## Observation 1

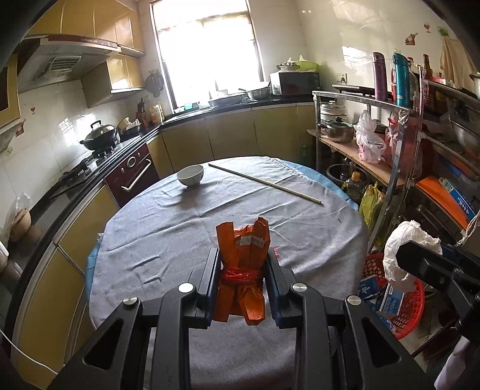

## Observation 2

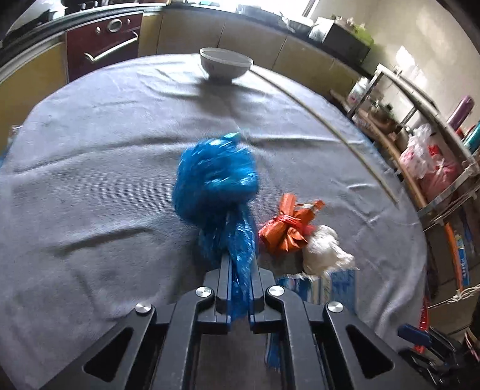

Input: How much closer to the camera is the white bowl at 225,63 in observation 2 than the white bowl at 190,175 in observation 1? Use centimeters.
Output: 41.4 centimetres.
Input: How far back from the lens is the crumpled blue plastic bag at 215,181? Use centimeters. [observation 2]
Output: ~12.1 centimetres.
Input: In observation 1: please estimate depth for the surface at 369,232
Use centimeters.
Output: ~74.3 centimetres.
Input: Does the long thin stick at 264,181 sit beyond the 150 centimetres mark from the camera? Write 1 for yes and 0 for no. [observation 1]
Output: 0
